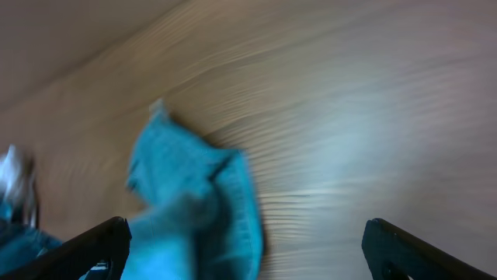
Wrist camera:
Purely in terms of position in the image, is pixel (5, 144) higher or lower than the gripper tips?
higher
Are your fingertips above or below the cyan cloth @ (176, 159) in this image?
below
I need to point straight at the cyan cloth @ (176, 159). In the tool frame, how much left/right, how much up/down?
11.3 centimeters to the left, then 12.7 centimeters down
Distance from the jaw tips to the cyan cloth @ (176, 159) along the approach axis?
28.0 centimeters
